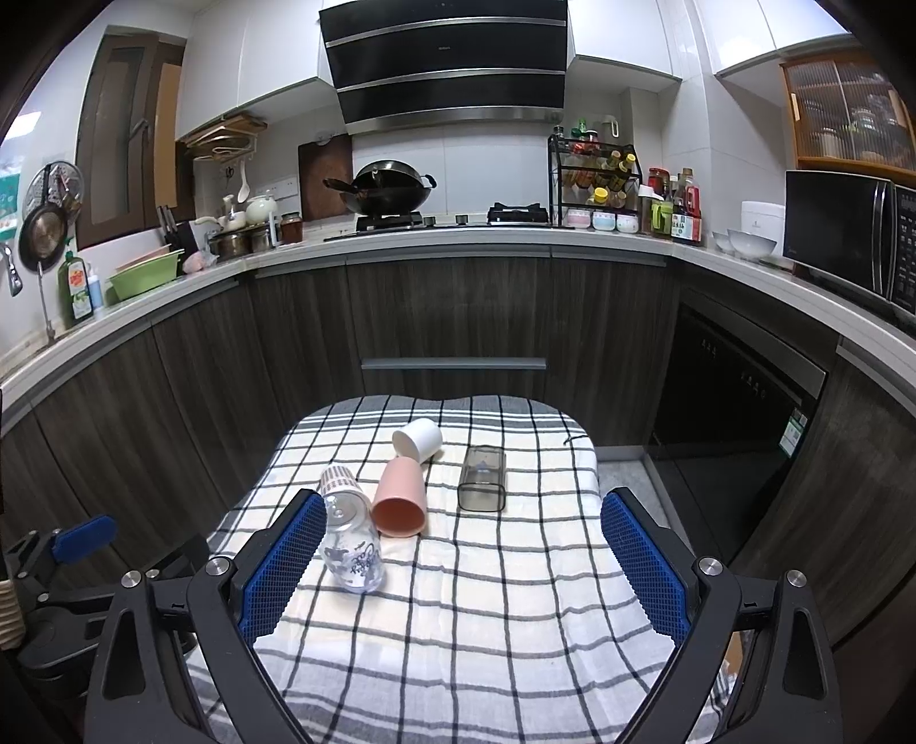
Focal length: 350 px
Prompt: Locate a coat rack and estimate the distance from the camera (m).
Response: The camera can't see the coat rack from here.

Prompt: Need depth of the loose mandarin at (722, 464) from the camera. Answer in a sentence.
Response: No loose mandarin in view, so I can't say.

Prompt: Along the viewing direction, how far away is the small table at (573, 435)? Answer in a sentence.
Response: The small table at (573, 435) sits about 0.630 m away.

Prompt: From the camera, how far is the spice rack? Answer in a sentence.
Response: It's 1.105 m away.

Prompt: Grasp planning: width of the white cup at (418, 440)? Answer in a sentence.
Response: I'd estimate 0.083 m.

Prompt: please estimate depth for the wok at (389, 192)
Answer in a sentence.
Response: It's about 0.986 m away.

